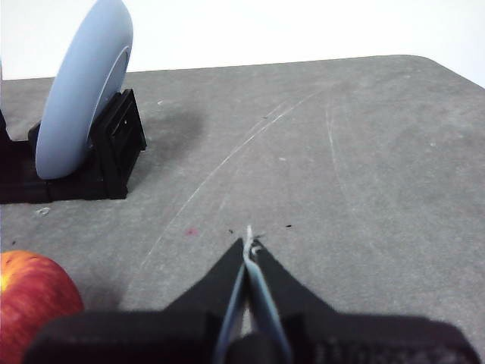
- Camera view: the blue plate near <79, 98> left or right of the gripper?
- left
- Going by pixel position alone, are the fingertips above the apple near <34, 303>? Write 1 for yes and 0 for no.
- 1
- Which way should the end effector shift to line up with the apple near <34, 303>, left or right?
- left
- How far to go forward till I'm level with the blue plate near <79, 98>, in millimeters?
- 168 mm
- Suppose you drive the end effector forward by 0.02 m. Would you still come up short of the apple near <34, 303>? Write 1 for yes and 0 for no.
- 1
